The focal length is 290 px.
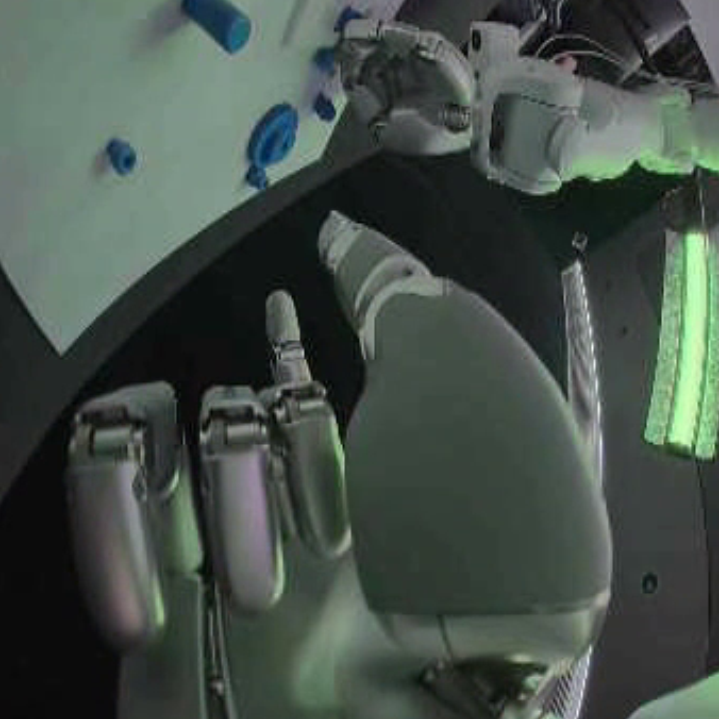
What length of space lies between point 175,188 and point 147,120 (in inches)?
2.85

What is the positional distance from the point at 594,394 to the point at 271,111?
2.016m

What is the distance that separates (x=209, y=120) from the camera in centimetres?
16.3

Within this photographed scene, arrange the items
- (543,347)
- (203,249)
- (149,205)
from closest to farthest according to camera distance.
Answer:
1. (149,205)
2. (203,249)
3. (543,347)

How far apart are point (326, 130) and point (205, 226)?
0.201 metres

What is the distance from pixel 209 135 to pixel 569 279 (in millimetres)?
2845

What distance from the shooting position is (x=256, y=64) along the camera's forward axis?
16.0 centimetres

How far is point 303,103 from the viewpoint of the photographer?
9.87 inches

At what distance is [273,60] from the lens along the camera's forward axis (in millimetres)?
170

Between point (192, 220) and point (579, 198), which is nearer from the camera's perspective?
point (192, 220)

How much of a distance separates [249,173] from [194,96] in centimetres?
12.9

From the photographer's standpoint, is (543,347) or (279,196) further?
(543,347)

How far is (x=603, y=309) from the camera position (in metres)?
1.714

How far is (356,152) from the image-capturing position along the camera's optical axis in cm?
53.8

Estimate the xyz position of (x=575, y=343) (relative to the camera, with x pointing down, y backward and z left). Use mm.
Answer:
(-95, -1771, -1609)

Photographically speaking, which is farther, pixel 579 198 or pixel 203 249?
pixel 579 198

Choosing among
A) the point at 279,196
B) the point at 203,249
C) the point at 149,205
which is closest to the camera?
the point at 149,205

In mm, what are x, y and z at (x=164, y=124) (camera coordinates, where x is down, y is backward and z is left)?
(-117, -130, 121)

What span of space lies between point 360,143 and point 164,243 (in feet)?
1.437

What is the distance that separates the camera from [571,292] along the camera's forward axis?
80.68 inches

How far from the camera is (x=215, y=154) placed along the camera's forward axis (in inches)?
7.87

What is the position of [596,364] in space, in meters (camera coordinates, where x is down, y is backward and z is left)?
(0.030, -1.546, -1.611)

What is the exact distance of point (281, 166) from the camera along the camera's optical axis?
32.0 cm
